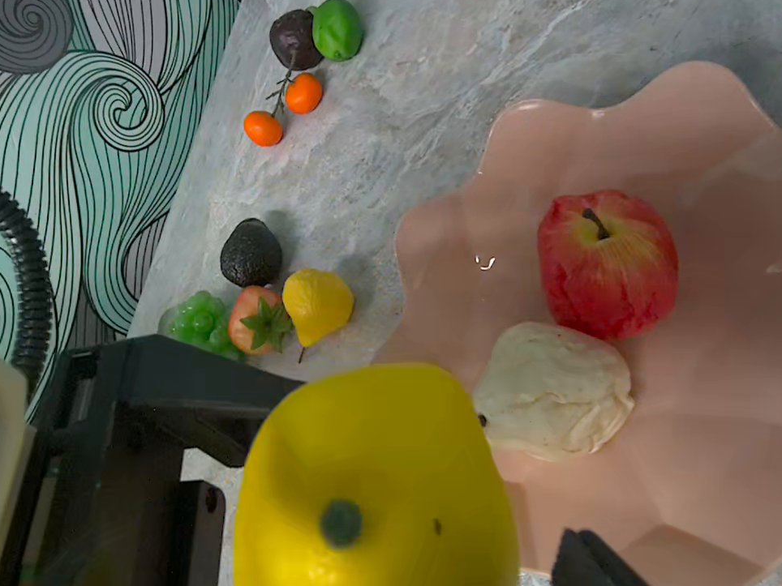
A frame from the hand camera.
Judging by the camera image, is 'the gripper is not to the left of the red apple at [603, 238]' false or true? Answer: false
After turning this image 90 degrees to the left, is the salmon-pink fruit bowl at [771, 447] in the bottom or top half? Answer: top
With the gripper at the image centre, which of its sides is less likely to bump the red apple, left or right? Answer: left
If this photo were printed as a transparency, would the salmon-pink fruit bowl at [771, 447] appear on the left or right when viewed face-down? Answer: left
